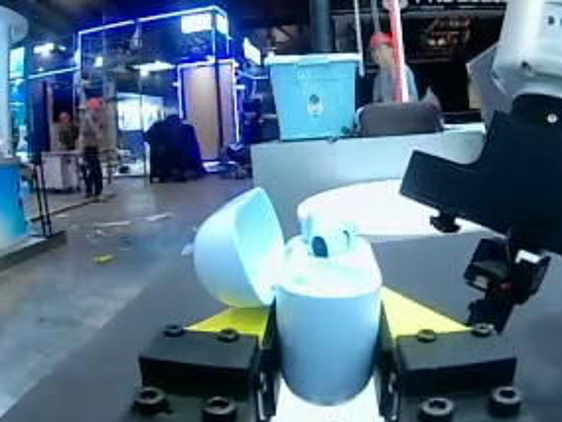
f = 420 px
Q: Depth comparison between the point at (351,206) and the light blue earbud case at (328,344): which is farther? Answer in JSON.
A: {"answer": "point at (351,206)"}
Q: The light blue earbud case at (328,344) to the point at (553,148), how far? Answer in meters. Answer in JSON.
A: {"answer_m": 0.15}
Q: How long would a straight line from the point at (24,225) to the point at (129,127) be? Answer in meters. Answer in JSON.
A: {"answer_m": 2.92}
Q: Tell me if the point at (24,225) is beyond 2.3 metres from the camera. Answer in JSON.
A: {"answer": true}
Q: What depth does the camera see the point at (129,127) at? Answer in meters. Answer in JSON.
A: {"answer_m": 5.49}
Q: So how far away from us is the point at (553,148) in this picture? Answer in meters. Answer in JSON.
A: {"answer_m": 0.17}
